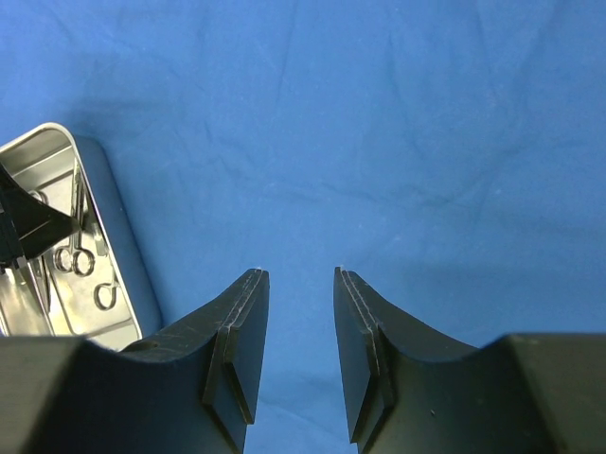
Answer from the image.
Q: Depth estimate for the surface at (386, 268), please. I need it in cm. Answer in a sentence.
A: Along the camera's viewing axis, the surface at (386, 268) is 31.4 centimeters out.
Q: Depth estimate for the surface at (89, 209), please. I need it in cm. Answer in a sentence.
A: Along the camera's viewing axis, the surface at (89, 209) is 38.8 centimeters out.
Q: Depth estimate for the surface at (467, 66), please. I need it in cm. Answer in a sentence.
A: Along the camera's viewing axis, the surface at (467, 66) is 28.8 centimeters out.
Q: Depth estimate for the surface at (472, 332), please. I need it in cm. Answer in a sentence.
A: Along the camera's viewing axis, the surface at (472, 332) is 30.1 centimeters out.
